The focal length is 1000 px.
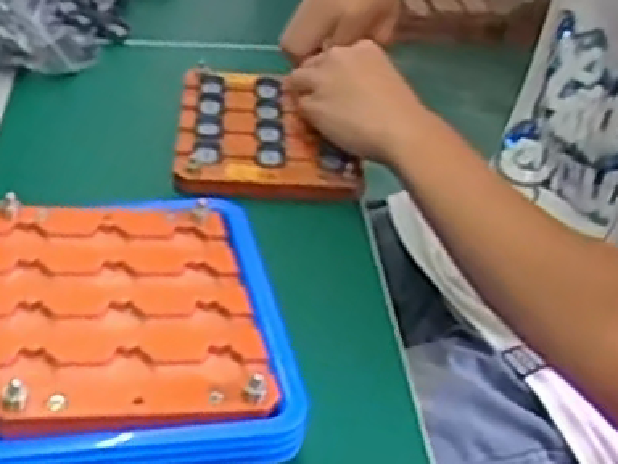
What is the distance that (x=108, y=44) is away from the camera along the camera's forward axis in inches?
38.87

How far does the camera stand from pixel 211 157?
0.799 metres

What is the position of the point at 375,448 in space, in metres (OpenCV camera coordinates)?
(0.052, 0.168, 0.774)

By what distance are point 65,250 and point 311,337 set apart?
244 millimetres

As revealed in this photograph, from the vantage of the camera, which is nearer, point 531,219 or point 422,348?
point 531,219

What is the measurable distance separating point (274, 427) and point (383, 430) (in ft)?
0.943

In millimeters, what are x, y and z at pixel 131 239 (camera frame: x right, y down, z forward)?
(-112, 5, 625)

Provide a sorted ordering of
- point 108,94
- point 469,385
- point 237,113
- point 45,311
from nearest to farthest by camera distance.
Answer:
1. point 45,311
2. point 469,385
3. point 237,113
4. point 108,94

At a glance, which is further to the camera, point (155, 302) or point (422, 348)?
point (422, 348)

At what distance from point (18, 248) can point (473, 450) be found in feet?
1.212

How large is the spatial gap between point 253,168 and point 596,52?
305mm

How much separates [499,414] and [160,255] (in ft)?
0.988

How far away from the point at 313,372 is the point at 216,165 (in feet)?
0.587

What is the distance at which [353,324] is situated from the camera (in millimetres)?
792

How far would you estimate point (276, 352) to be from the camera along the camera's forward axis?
21.73 inches

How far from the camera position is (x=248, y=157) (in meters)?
0.805

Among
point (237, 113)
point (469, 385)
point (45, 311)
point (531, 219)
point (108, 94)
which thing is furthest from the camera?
point (108, 94)

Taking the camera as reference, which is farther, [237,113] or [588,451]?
[237,113]

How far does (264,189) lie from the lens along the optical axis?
0.770 metres

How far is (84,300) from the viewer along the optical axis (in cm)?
56.6

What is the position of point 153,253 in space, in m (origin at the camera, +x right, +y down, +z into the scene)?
(-0.096, 0.013, 0.615)

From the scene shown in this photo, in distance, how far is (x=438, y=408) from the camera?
0.753m

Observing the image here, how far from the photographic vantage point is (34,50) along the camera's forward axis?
0.909m
